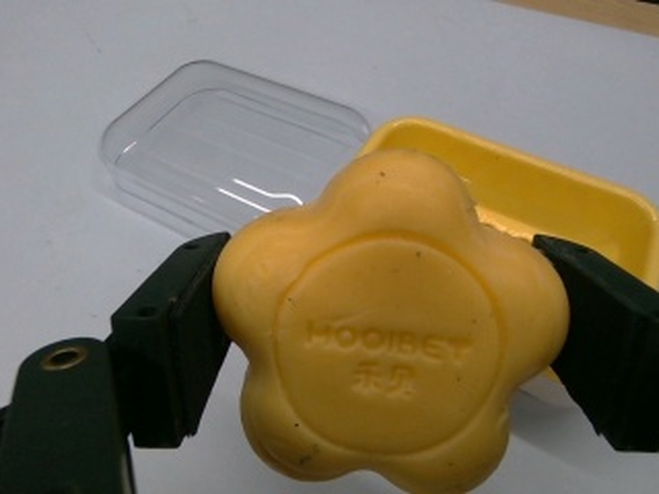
depth at the dish at 567,196: 19.3 cm
depth at the yellow flower-shaped soap bar at 390,332: 6.7 cm
depth at the point at 379,462: 7.0 cm
depth at the lid at 227,145: 25.7 cm
depth at the point at 363,330: 6.7 cm
depth at the point at 235,266: 7.2 cm
measured depth of the point at 184,402: 7.0 cm
